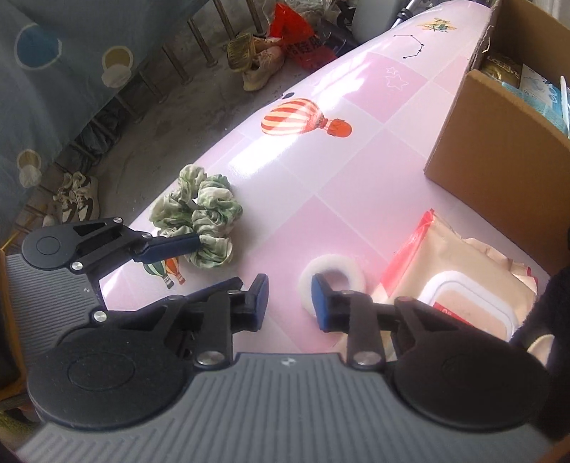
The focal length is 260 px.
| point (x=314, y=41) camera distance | 33.5 inches. |
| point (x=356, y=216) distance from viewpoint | 8.9 inches. |
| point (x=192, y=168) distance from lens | 9.0 inches. |
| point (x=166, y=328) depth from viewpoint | 2.6 inches. |
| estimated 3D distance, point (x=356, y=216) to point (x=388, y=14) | 25.3 inches. |
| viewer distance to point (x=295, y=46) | 34.8 inches. |
